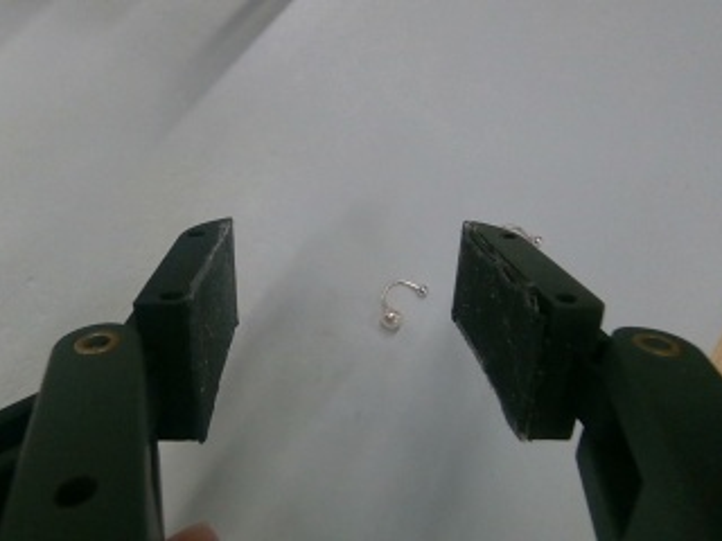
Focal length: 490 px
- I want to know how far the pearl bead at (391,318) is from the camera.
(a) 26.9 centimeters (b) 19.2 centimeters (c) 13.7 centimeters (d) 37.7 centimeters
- c
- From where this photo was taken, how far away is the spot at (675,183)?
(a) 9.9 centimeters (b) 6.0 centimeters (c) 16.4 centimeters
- c
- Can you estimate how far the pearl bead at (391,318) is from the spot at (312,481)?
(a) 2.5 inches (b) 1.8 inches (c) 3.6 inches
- b
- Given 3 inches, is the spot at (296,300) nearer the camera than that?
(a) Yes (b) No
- b
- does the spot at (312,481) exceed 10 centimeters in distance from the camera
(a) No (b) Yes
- b
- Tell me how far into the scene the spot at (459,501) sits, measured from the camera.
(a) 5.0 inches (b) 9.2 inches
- a
